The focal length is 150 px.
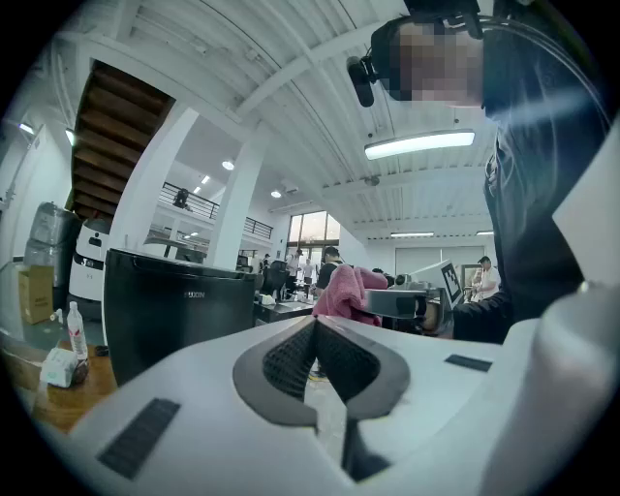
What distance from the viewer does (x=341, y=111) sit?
125.9 cm

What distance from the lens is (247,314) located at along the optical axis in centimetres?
44.9

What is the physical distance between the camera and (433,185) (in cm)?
208.0

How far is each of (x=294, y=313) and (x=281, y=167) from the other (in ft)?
6.213

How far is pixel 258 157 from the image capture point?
145.1 centimetres

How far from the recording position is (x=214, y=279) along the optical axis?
347mm

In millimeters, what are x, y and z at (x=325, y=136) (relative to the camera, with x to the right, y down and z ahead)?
(146, -1369, 1619)

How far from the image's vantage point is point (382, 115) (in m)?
1.201

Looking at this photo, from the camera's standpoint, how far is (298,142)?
1.764 meters

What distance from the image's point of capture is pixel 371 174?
86.21 inches

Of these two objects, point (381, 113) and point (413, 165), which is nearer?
point (381, 113)

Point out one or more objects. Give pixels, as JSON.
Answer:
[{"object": "black mini fridge", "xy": [178, 305]}, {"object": "cloth", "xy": [345, 292]}]

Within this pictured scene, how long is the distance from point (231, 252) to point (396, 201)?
3.156 meters

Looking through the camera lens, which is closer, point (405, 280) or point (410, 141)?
point (405, 280)

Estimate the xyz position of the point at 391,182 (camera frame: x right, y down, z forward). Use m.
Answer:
(1.241, -0.971, 2.072)

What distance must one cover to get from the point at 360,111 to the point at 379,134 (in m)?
0.379

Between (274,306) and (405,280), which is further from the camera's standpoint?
(274,306)

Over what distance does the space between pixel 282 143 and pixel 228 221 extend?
1331mm
